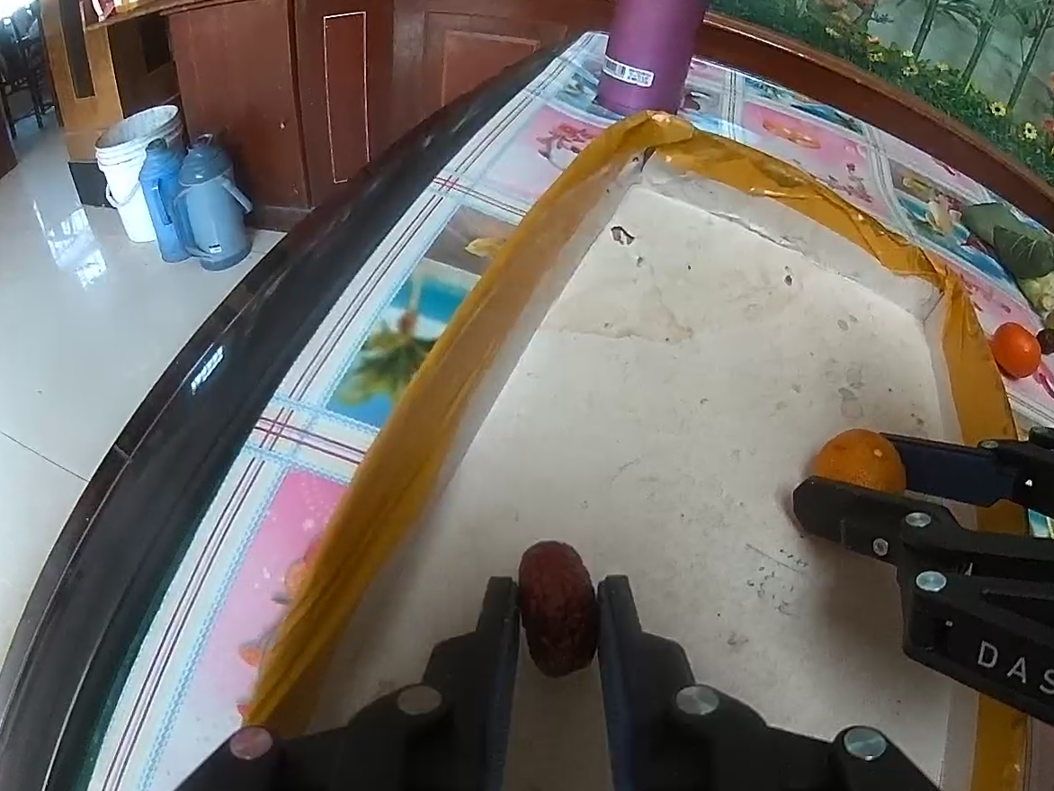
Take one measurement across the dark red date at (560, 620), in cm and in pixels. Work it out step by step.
Actual size ≈ 3.0 cm
Endpoints: (547, 540), (569, 674)
Apparent size = √((569 − 547)² + (674 − 540)²) = 136 px
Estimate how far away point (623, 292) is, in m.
0.212
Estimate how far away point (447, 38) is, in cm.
100.1
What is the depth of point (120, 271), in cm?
122.0
